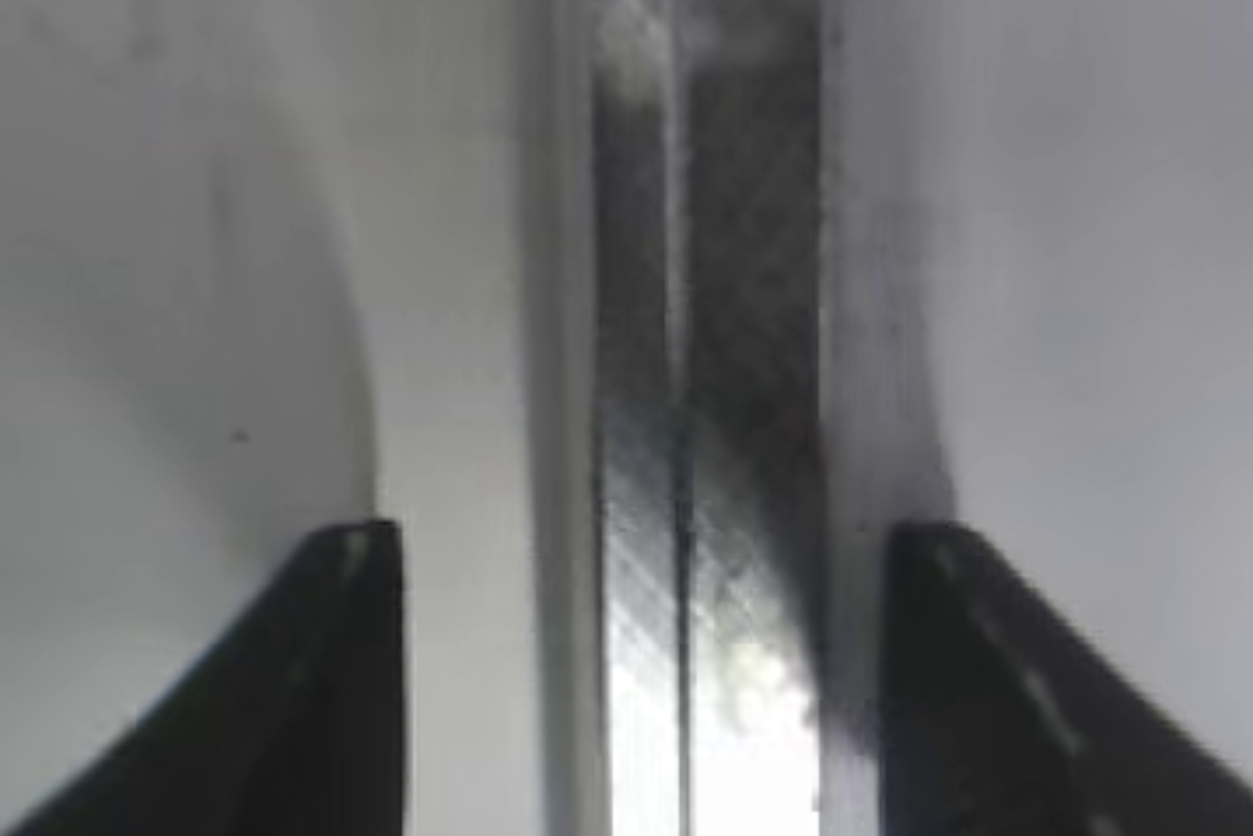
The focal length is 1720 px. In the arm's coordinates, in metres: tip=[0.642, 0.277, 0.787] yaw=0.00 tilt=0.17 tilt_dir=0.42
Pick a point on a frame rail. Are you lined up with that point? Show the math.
Frame rail: at (698, 113)
Where the gripper would land: (614, 636)
Error right in the image ≈ 0.005 m
Error up in the image ≈ 0.038 m
Image right, in the arm's axes = (cos(yaw), sin(yaw)) = (cos(0.00), sin(0.00)) = (1.000, 0.000)
Image up, in the arm's axes = (-sin(yaw), cos(yaw)) = (0.000, 1.000)
Move = error right · image right + error up · image up = 0.005 · (1.000, 0.000) + 0.038 · (0.000, 1.000) = (0.005, 0.038) m
Target = tip + move = (0.642, 0.277) + (0.005, 0.038) = (0.647, 0.315) m
Length of the move = √(0.005² + 0.038²) = 0.038 m
Lined up (within 0.02 m)? 0.038 ≥ 0.02, so no
